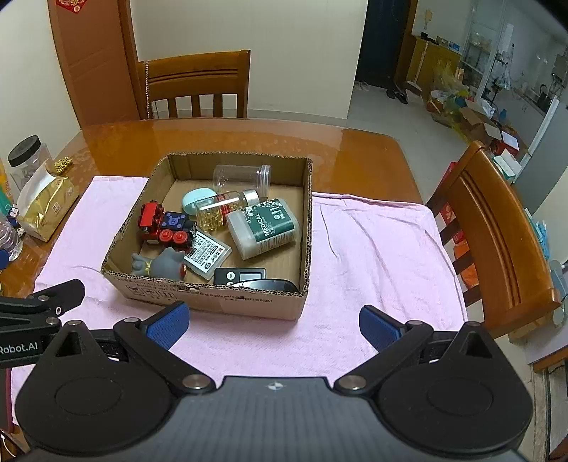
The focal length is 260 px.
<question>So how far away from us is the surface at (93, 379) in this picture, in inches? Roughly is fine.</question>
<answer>Somewhere near 2 in.</answer>
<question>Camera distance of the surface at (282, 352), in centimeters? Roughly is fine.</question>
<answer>Close to 31 cm.</answer>
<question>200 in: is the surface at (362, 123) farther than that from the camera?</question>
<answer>no</answer>
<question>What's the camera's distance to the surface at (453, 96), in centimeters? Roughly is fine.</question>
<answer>Roughly 237 cm.</answer>
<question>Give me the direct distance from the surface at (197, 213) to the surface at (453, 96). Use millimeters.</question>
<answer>That's roughly 3564 mm.</answer>
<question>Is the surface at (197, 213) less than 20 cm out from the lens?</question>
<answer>no</answer>
